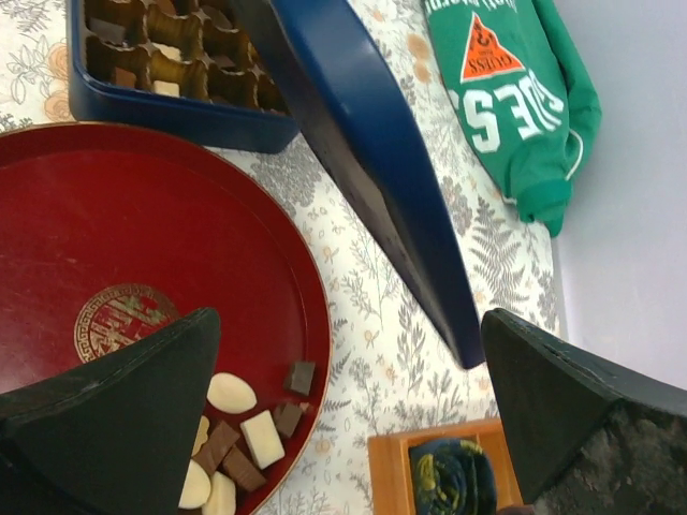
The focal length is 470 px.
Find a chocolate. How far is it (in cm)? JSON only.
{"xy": [242, 471], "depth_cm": 32.3}
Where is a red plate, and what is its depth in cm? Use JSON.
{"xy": [81, 230], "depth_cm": 32.8}
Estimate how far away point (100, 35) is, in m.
0.346
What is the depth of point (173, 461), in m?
0.114
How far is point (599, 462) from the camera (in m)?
0.080
